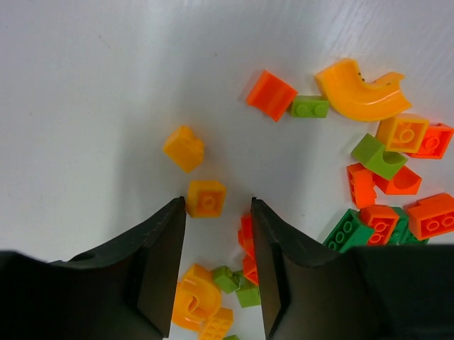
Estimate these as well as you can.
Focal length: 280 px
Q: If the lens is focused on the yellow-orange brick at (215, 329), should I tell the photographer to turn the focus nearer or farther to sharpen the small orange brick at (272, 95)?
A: nearer
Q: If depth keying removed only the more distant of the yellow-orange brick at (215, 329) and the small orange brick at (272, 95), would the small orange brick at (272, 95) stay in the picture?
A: yes
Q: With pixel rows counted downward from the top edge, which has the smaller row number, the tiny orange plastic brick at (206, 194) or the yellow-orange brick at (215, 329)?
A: the tiny orange plastic brick
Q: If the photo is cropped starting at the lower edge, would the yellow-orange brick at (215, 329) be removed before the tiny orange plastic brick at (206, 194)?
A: yes
